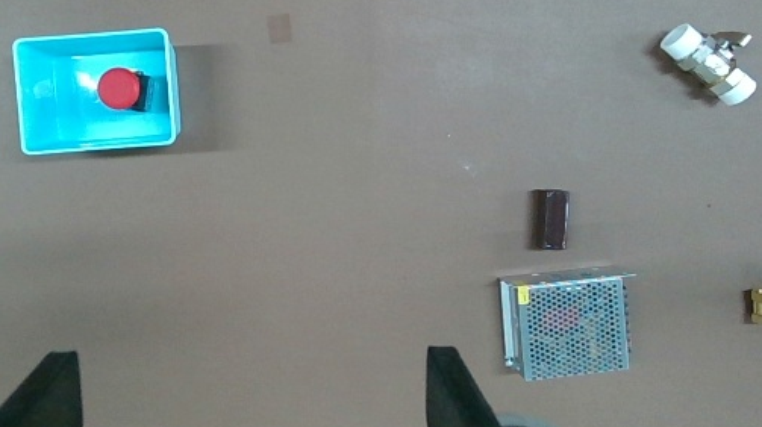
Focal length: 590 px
<question>remaining fingertip advance to the red button?</question>
<answer>0.380 m forward.</answer>
<question>Which way is the red button from the gripper, left or right?</question>
<answer>left</answer>
